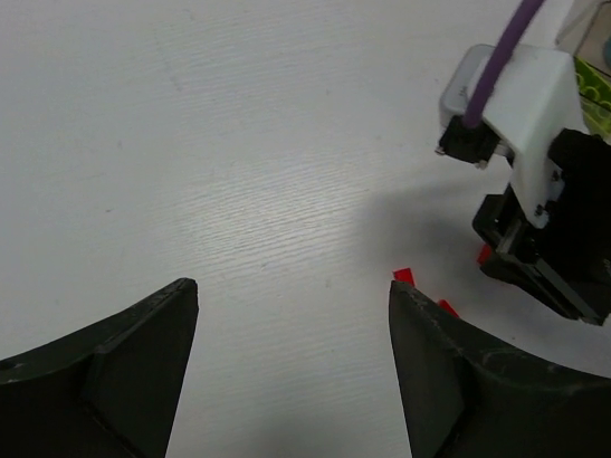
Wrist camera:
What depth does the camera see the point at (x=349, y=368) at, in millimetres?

The range from the camera to the point at (x=349, y=368) is 315 mm.

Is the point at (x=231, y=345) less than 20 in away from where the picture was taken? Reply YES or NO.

YES

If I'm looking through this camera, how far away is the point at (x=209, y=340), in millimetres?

Along the camera's viewing axis, the point at (x=209, y=340) is 314 mm out.

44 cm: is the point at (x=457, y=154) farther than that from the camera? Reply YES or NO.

NO

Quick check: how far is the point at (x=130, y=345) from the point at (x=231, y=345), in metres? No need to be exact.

The point at (x=130, y=345) and the point at (x=231, y=345) are 0.23 m apart.

